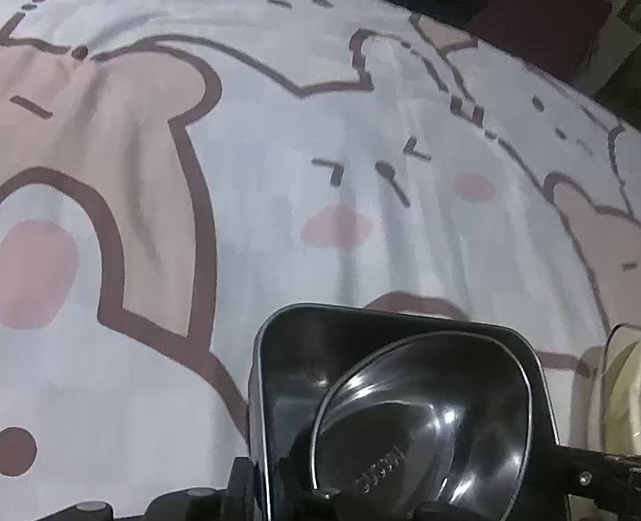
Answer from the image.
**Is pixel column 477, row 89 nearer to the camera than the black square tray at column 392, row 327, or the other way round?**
The black square tray at column 392, row 327 is closer to the camera.

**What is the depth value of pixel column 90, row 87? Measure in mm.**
Looks like 291 millimeters.

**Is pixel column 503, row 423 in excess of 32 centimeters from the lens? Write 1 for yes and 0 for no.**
0

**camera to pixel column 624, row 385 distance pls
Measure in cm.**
Close to 24.6 centimeters.

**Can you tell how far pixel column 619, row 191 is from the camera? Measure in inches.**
19.7 inches.

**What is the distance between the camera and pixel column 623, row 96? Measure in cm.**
About 253.9 centimeters from the camera.

